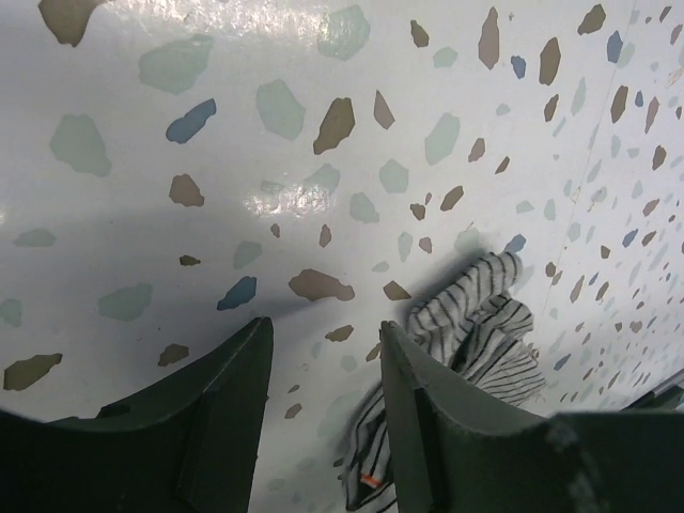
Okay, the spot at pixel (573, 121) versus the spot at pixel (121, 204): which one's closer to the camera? the spot at pixel (121, 204)
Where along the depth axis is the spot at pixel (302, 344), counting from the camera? about 16.7 centimeters
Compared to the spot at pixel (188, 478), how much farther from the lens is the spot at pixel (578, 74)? about 12.8 centimeters
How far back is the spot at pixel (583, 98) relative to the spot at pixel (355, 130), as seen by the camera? about 6.1 centimeters
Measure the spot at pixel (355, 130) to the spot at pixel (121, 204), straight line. about 7.7 centimeters
